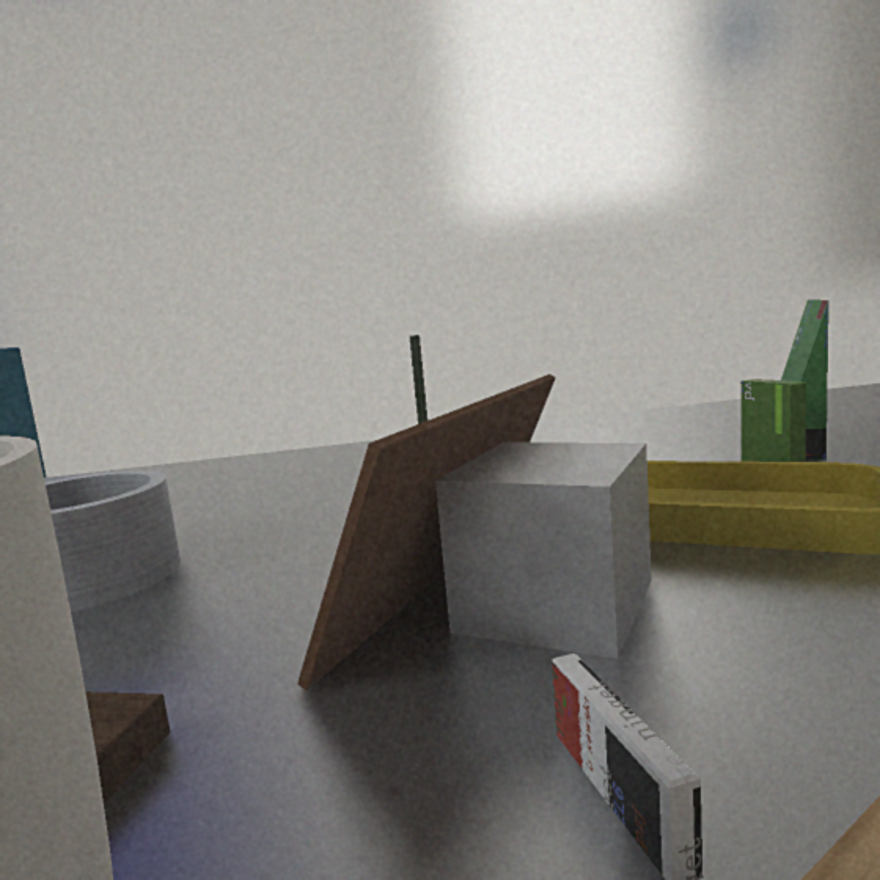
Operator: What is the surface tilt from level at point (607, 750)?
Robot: 90°
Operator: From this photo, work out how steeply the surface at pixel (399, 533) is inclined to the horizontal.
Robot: 64°
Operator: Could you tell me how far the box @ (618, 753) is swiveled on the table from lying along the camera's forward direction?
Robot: 15°
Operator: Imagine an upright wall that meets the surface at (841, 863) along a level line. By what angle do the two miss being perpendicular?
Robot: 0°
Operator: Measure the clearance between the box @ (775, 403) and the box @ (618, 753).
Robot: 281 mm
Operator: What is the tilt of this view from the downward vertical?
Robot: 79°
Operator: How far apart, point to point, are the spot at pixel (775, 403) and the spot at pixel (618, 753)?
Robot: 316 mm
